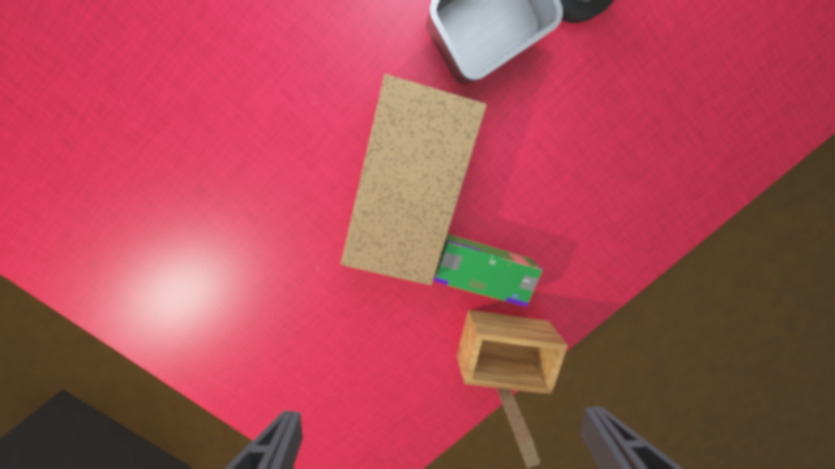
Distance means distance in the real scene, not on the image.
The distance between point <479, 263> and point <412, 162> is 6.4 in.
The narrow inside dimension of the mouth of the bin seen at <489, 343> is 2.5 in.
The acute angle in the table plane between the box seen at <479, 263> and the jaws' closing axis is 17 degrees.
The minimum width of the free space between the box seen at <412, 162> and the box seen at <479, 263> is 0.3 in.
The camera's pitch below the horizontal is 73 degrees.
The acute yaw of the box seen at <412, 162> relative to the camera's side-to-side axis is 75 degrees.
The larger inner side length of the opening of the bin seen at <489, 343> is 4.4 in.
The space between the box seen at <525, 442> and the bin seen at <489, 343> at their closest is 0.5 in.
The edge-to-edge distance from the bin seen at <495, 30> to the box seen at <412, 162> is 0.8 in.
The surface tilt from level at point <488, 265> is 0 degrees.
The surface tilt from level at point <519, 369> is 89 degrees.
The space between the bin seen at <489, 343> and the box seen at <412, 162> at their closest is 3.7 in.
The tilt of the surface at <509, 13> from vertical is 90 degrees.
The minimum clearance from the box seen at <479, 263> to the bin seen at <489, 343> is 1.5 in.
